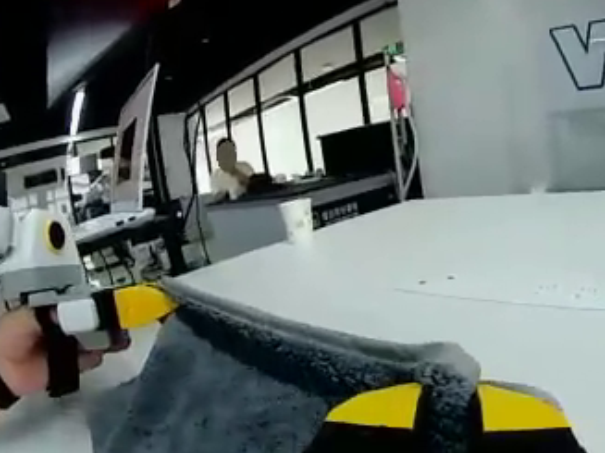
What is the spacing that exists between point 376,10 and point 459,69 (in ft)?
5.556

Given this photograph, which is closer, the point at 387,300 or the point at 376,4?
the point at 387,300

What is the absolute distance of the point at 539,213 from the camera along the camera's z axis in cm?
64.4

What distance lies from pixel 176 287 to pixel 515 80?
252.7cm

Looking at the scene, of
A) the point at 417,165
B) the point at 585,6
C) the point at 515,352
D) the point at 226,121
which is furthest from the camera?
the point at 226,121

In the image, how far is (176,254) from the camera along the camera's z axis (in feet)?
2.674

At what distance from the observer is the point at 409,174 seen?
8.818 ft

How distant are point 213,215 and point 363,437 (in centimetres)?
294.7

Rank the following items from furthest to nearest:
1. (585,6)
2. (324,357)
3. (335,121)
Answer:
(335,121) → (585,6) → (324,357)

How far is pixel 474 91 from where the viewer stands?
2.246 metres

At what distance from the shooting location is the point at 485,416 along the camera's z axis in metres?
0.082

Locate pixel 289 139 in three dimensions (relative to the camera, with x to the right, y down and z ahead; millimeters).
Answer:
(-197, -1100, 4979)

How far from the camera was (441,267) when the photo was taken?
472mm

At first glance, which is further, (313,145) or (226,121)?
(226,121)

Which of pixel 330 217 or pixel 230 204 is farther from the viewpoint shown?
pixel 230 204

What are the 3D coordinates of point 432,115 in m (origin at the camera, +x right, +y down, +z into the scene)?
(0.875, -0.780, 2.534)

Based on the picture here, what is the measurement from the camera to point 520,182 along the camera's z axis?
220.3 centimetres

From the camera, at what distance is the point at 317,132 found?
14.879 ft

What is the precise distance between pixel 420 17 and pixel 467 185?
127.6cm

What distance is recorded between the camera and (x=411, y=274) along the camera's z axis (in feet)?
1.540

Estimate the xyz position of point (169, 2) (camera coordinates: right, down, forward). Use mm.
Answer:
(-230, -319, 501)

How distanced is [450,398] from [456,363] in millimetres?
13

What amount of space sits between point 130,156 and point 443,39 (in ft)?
7.684
